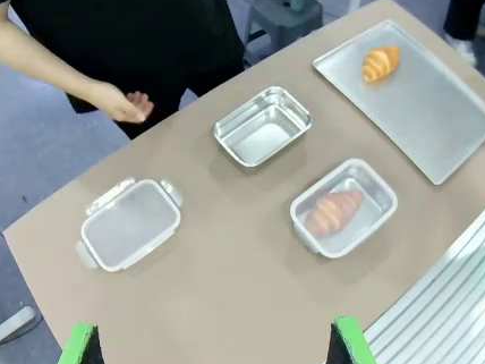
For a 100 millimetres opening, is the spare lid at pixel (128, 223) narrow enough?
nope
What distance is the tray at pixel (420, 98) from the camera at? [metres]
0.875
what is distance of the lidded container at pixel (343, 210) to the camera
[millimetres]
780
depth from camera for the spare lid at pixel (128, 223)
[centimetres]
80.0
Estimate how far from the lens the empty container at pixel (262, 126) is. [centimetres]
87.1
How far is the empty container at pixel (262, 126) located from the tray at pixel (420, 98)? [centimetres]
40.1
